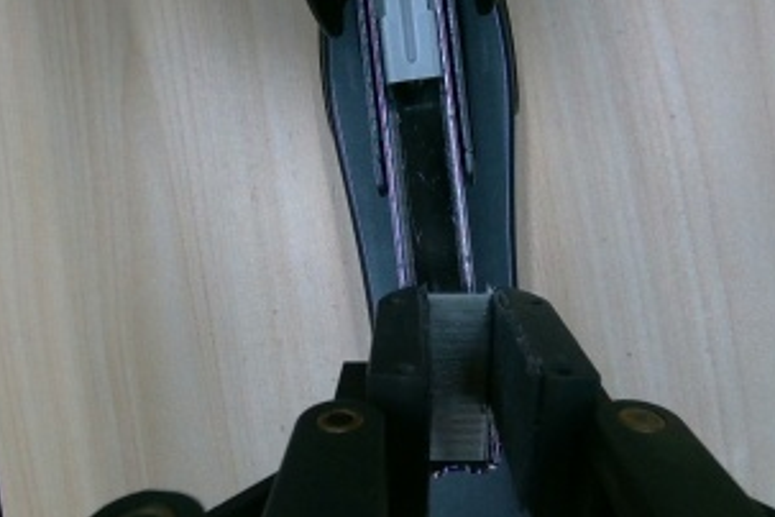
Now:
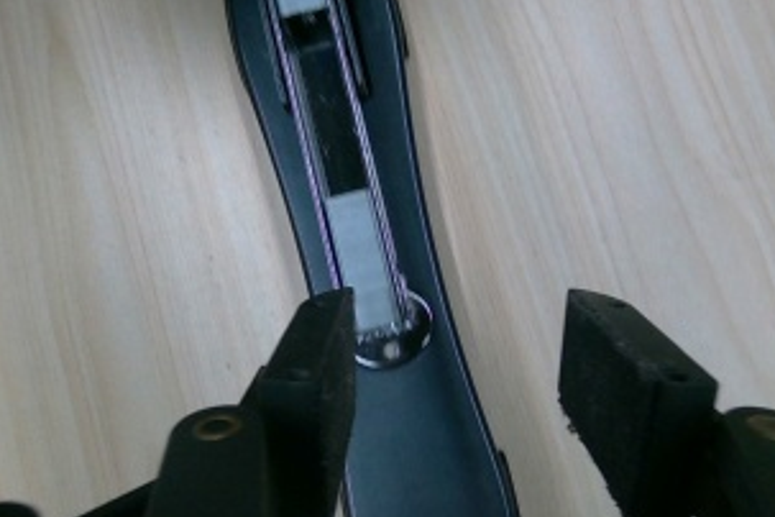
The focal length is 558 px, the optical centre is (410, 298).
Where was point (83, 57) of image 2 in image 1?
[159, 73]
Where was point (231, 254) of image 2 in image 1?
[297, 311]
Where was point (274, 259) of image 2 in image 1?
[342, 323]
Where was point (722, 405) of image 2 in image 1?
out of view
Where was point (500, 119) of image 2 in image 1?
[611, 197]
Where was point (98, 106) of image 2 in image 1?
[171, 129]
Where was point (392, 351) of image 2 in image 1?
hidden
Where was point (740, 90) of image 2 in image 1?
out of view
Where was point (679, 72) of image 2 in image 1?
out of view
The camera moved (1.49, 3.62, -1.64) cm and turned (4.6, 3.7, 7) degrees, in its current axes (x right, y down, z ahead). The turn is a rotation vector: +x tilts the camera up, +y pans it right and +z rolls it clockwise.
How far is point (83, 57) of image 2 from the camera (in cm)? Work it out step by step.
Match in image 1: (159, 73)
Lens distortion: small
Without the rotation = (159, 73) rotated by (-4.6, -3.7, -7) degrees = (98, 151)
Shift in y = 151 - 57 = 94 px
Pixels from centre = 151 - 298 = -147 px
Depth = (focal length * move down - pixels from centre * move ahead) / shift = (558 * 3.62 - (-147) * (-1.64)) / 94 = (2019.96 - 241.08) / 94 = 1778.88 / 94 = 18.9 cm
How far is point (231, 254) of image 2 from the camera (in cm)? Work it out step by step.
Match in image 1: (297, 311)
Lens distortion: small
Without the rotation = (297, 311) rotated by (-4.6, -3.7, -7) degrees = (263, 373)
Shift in y = 373 - 254 = 119 px
Pixels from centre = 373 - 298 = 75 px
Depth = (focal length * move down - pixels from centre * move ahead) / shift = (558 * 3.62 - 75 * (-1.64)) / 119 = (2019.96 - (-123)) / 119 = 2142.96 / 119 = 18.0 cm
